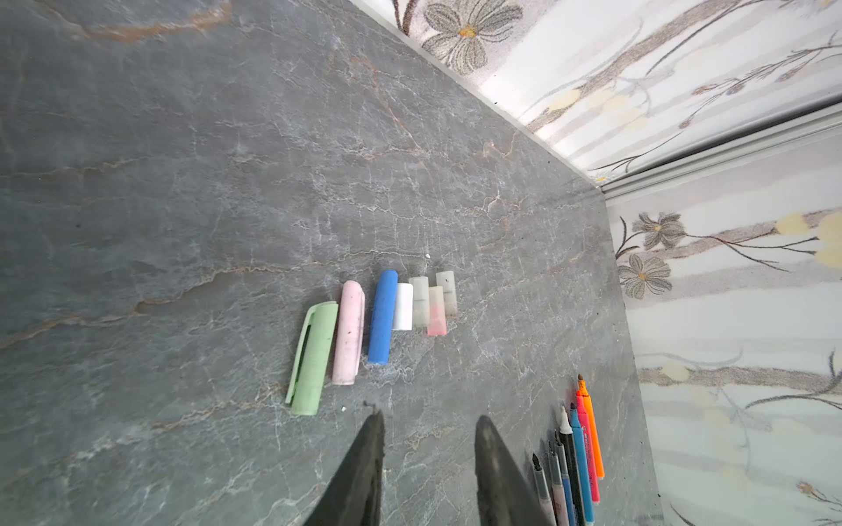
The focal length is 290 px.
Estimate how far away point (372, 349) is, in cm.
18.8
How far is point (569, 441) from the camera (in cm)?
34.4
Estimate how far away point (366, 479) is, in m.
0.069
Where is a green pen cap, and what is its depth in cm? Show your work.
Pixel: (320, 320)
Edges: (296, 354), (327, 360)
Size in the image = √((327 - 296)² + (360 - 354)²) = 32 px
True size ≈ 1.9 cm
Depth = focal length × true size / size in the image = 290 × 1.9 / 32 = 17.2 cm
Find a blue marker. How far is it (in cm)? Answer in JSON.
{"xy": [387, 287], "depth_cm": 20.0}
